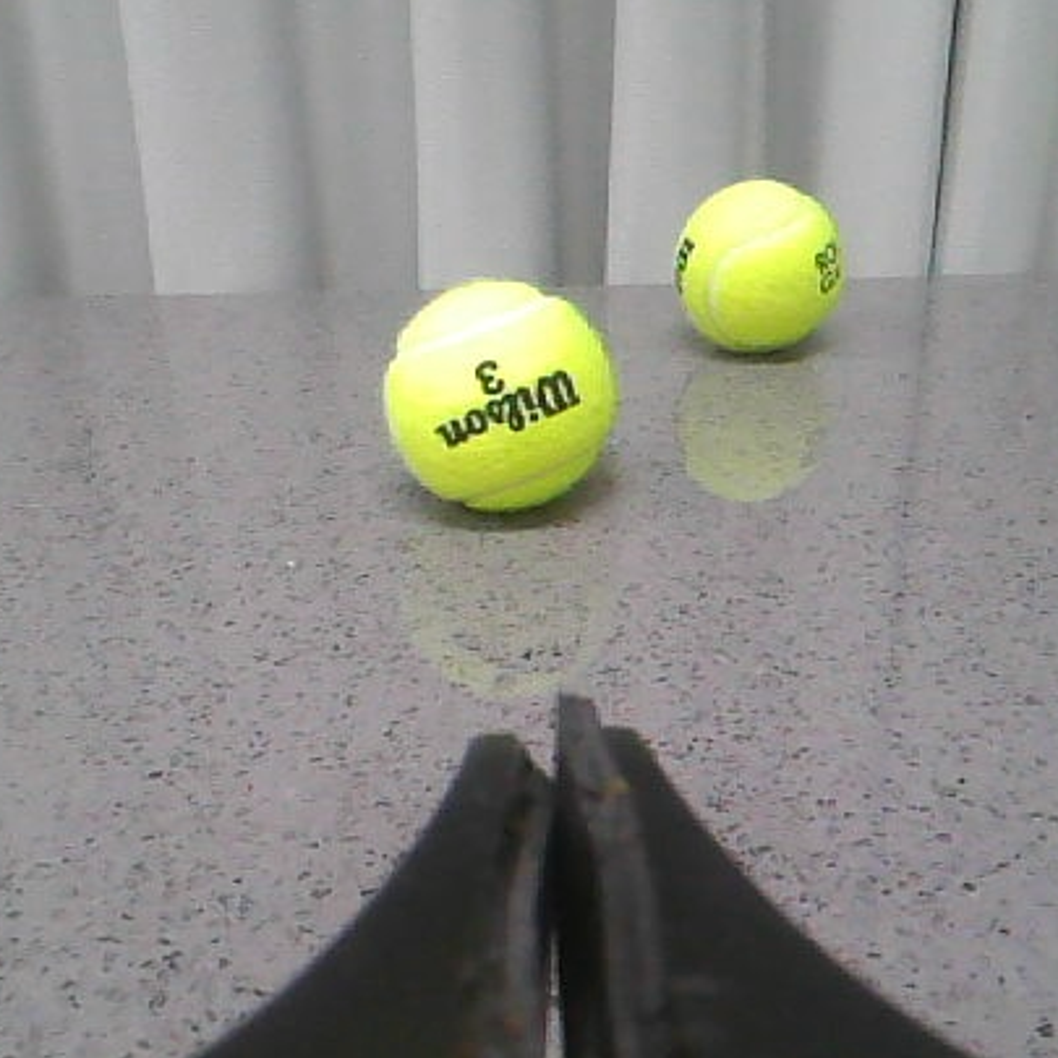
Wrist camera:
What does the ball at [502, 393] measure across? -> approx. 6.8 centimetres
